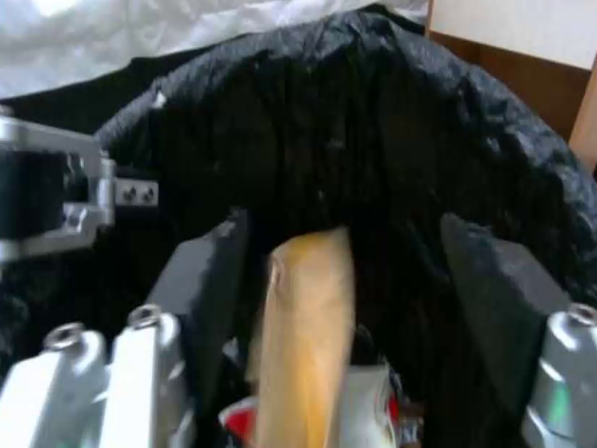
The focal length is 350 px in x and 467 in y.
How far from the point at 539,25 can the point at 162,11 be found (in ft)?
2.324

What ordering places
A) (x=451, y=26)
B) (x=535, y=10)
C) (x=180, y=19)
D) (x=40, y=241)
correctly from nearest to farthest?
(x=40, y=241) → (x=180, y=19) → (x=535, y=10) → (x=451, y=26)

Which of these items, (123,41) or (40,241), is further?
(123,41)

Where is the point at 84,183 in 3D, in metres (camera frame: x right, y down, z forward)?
(-0.098, -0.014, 0.168)

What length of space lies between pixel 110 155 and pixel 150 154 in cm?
2.2

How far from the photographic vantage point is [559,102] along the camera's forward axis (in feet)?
2.467

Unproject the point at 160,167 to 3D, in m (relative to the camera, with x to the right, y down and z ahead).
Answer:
(-0.083, -0.026, 0.217)

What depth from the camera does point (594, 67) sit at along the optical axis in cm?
64.2

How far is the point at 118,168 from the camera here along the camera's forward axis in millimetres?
191

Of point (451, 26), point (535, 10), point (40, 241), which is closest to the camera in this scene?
point (40, 241)

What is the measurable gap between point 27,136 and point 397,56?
0.176 meters

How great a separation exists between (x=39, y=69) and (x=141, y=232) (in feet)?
1.226

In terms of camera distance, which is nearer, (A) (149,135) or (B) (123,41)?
(A) (149,135)

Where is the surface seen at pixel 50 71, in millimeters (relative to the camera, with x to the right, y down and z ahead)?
(-322, -149, 478)

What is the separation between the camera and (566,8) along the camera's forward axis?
64.5 centimetres

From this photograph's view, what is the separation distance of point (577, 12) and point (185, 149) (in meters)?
0.771

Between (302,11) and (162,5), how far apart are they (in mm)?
269

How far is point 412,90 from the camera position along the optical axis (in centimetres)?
19.8

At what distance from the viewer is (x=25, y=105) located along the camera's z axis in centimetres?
49.0

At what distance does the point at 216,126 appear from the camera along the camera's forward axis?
0.723ft

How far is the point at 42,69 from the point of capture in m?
0.471

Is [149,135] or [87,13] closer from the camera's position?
[149,135]

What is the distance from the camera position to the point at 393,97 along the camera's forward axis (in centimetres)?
20.6
